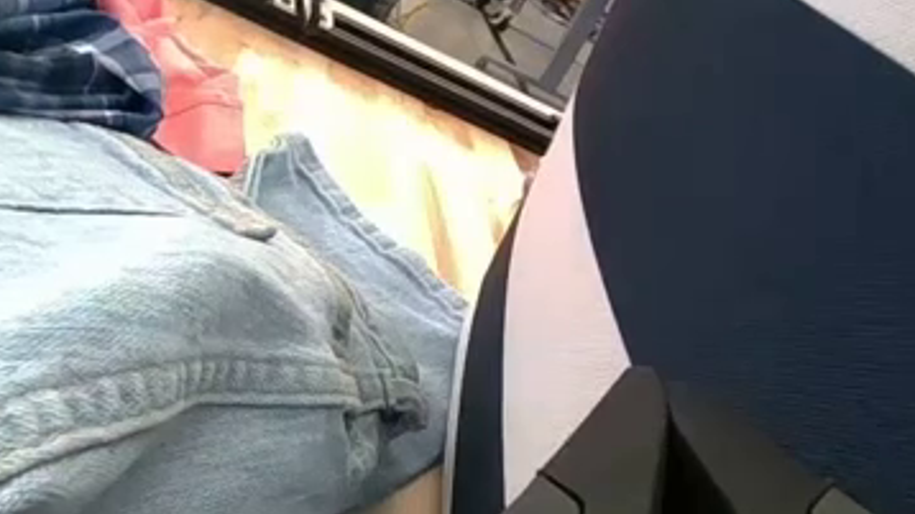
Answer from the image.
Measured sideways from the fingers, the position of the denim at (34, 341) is 4.1 inches to the left.
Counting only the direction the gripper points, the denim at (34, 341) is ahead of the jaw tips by 1.4 inches.
